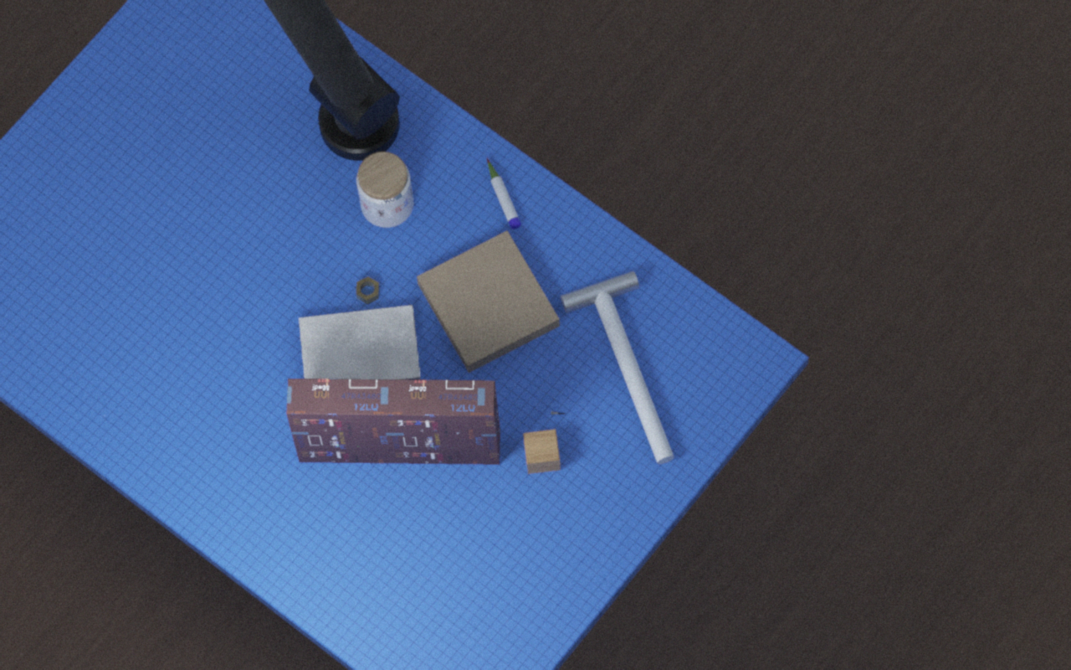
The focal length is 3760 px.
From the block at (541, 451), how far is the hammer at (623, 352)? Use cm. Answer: Close to 19 cm.
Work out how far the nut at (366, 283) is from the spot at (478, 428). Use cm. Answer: Just about 35 cm.
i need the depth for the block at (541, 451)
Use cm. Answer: The depth is 524 cm.
